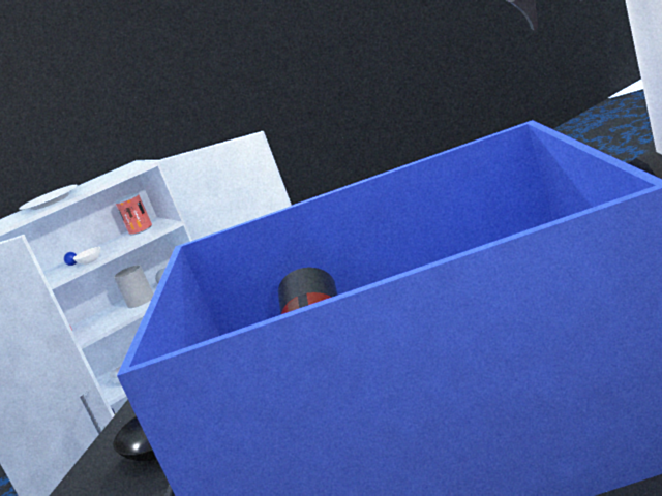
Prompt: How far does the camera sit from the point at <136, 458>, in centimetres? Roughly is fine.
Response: 83 centimeters

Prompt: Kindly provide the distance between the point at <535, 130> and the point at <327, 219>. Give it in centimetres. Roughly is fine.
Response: 23 centimeters

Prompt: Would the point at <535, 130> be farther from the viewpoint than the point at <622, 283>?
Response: yes

